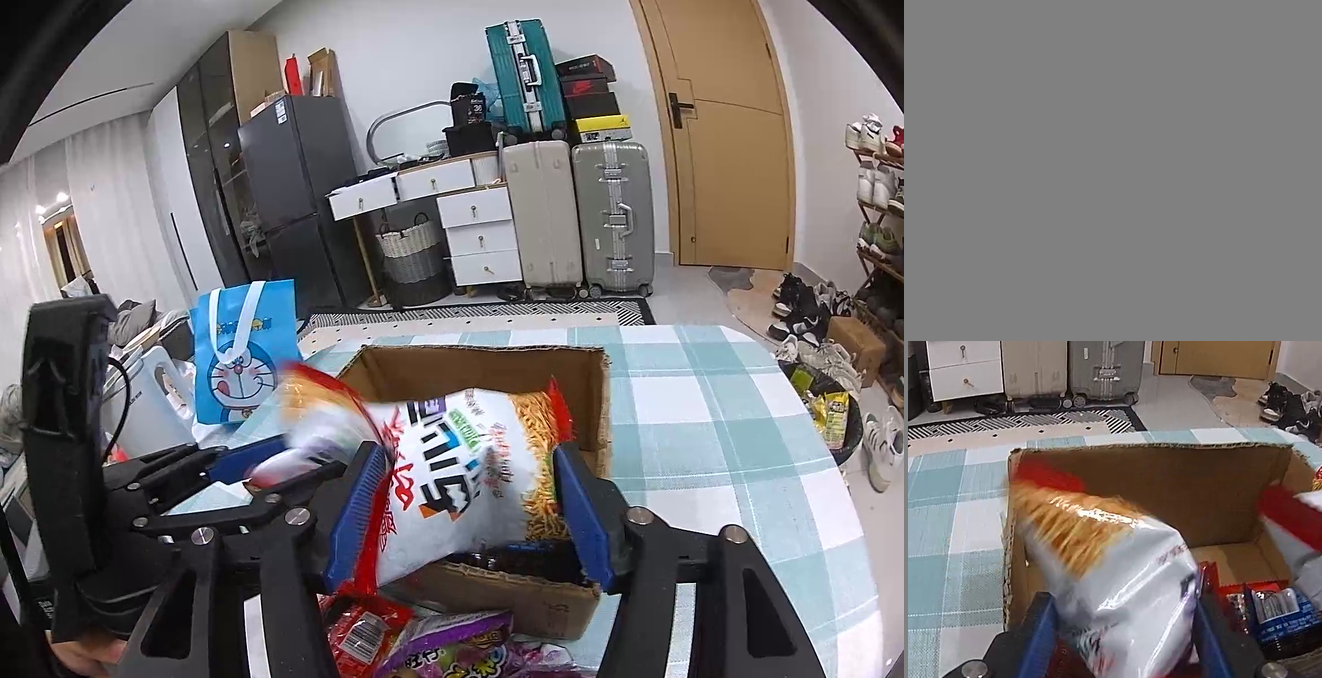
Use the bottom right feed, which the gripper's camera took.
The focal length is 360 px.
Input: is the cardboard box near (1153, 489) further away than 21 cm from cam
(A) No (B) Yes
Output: (B)
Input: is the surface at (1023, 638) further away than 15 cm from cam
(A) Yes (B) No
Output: (B)
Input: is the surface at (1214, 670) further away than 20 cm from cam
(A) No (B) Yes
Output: (A)
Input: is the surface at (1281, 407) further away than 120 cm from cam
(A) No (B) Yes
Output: (B)
